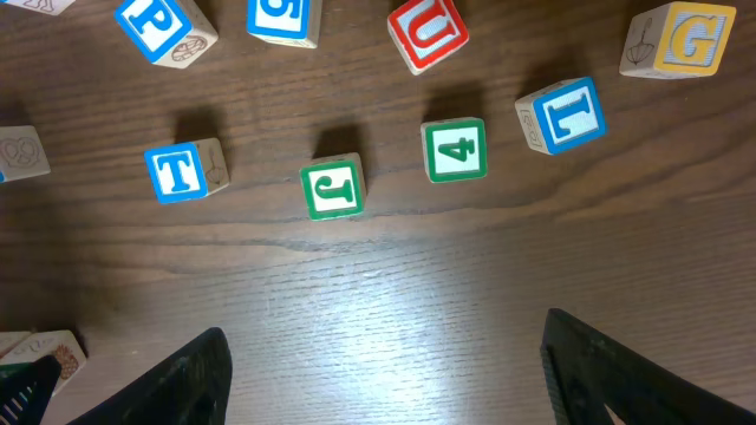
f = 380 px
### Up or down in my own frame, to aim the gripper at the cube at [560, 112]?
up

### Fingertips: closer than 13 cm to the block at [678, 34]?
no

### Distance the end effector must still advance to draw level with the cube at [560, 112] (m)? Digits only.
0.120

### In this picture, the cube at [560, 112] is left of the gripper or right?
right

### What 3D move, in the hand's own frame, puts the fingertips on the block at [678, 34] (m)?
right 0.141, up 0.072 and forward 0.125

